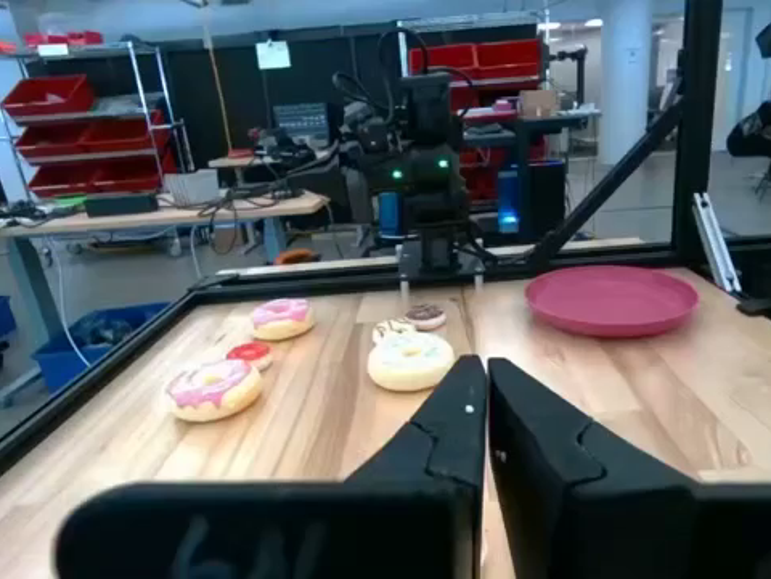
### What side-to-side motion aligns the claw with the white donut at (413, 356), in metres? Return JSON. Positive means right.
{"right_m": -0.036}

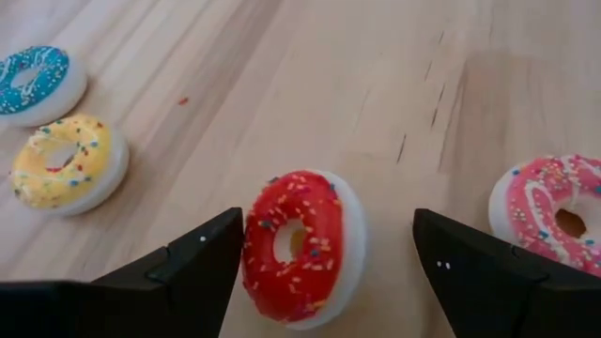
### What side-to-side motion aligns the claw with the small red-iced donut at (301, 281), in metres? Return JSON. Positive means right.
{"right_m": -0.010}

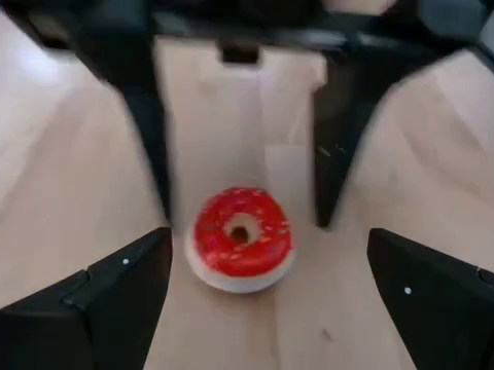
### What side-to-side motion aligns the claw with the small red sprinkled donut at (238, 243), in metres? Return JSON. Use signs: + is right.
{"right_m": -0.012}

